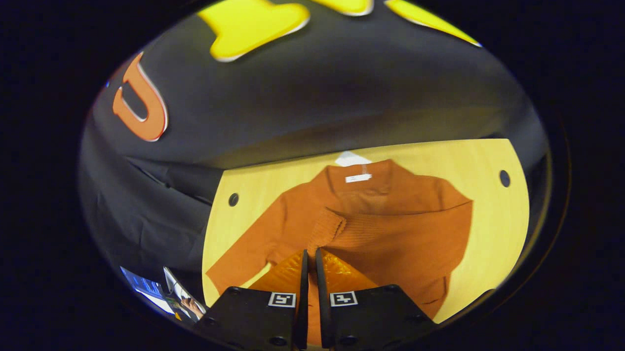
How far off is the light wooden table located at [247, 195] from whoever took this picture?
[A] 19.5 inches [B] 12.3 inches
A
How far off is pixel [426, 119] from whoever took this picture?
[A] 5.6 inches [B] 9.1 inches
B
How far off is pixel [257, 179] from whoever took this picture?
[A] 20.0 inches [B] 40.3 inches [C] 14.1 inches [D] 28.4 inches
A
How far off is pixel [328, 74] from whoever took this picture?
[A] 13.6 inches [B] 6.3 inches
B
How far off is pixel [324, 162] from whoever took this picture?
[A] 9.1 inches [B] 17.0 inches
B
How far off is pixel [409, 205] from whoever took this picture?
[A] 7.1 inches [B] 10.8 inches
B
